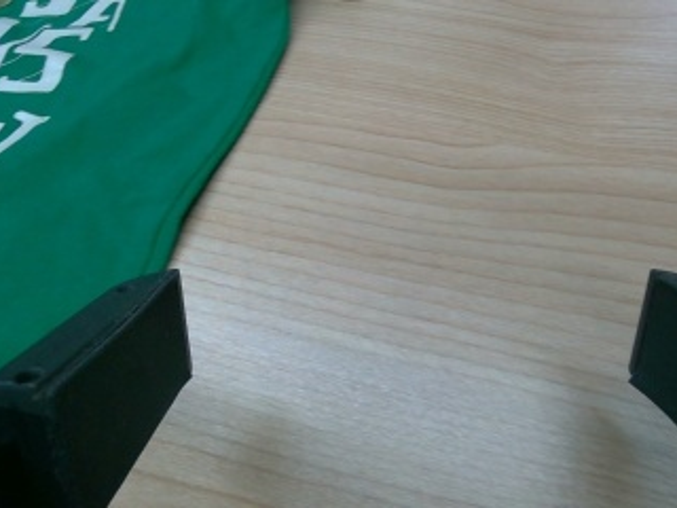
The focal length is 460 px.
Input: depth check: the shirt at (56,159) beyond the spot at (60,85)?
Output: No.
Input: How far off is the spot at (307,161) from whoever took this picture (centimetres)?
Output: 15.5 cm.
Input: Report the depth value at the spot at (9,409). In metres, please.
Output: 0.055 m.
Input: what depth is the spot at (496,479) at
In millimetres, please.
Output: 97 mm.
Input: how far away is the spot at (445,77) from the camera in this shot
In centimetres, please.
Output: 16.8 cm.
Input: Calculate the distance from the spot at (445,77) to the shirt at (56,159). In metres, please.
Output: 0.143 m.
